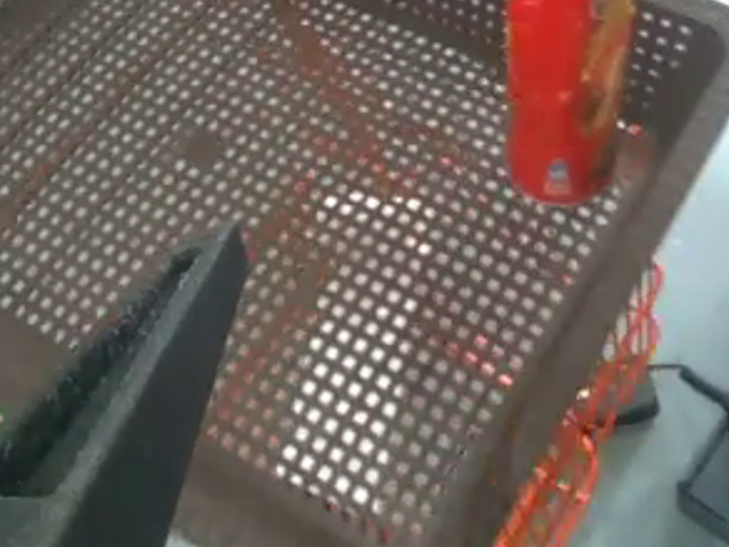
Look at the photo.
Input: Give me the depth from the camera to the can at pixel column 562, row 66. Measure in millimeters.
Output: Approx. 344 mm
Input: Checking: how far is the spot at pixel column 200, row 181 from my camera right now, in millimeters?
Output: Approx. 486 mm
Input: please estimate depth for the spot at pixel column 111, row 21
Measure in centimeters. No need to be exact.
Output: Approx. 55 cm
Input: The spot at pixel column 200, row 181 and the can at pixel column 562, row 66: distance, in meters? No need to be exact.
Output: Approx. 0.23 m
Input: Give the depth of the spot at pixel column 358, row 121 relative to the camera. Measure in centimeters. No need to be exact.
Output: Approx. 49 cm
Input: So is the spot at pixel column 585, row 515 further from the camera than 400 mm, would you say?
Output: Yes
